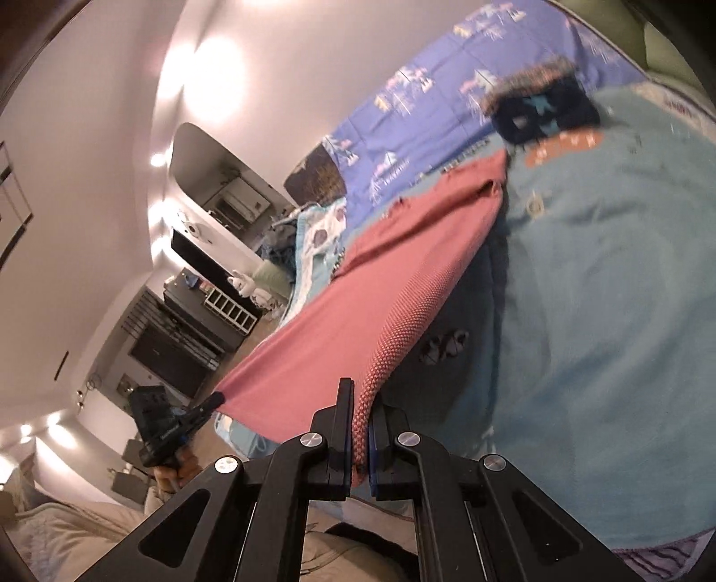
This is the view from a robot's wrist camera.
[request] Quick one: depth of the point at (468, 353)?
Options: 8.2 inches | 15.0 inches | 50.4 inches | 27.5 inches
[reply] 8.2 inches
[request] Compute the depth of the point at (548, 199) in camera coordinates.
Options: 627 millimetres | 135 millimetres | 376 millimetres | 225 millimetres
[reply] 225 millimetres
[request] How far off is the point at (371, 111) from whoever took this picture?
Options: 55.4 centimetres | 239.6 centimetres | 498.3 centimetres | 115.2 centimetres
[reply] 115.2 centimetres
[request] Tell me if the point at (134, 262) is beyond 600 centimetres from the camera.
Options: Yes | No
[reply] No
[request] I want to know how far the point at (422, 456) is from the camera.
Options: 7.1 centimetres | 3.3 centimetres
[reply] 7.1 centimetres
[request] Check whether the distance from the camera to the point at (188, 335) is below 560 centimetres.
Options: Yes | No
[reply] Yes
